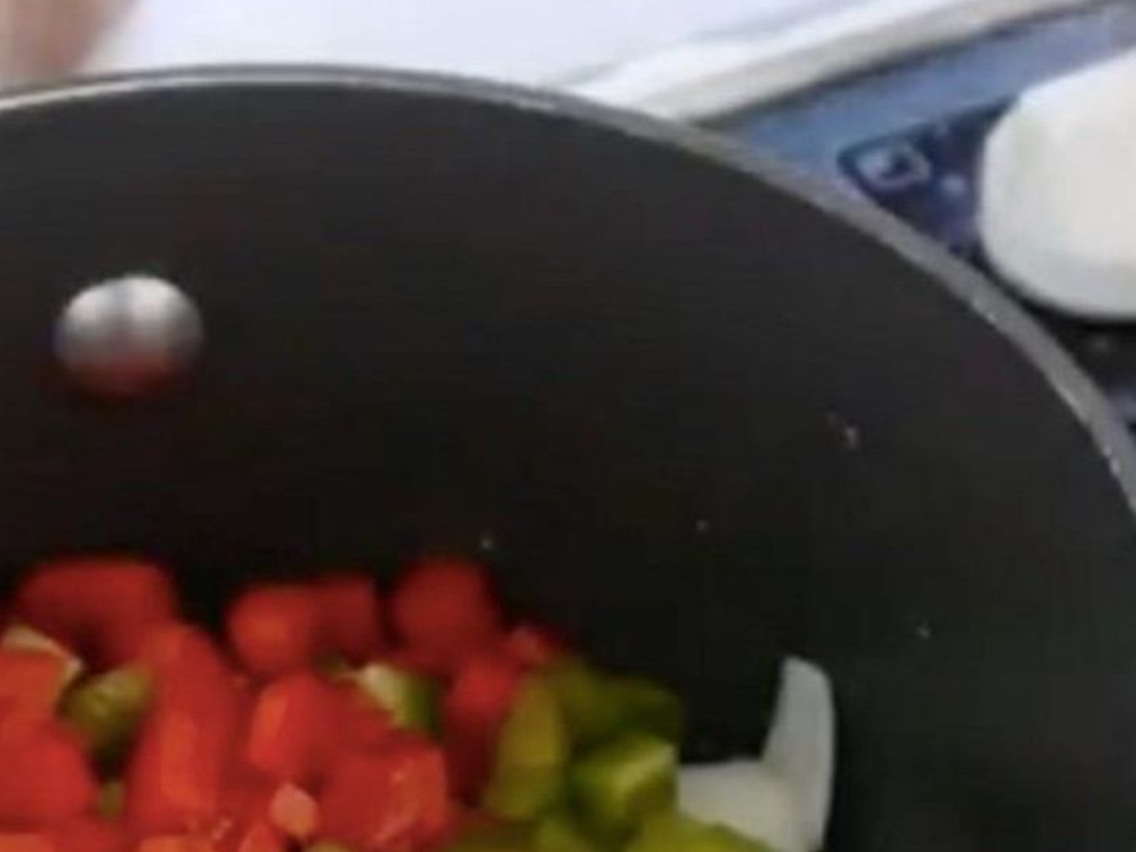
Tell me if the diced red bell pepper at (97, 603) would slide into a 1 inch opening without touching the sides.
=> yes
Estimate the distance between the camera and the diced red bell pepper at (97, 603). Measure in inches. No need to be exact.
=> 23
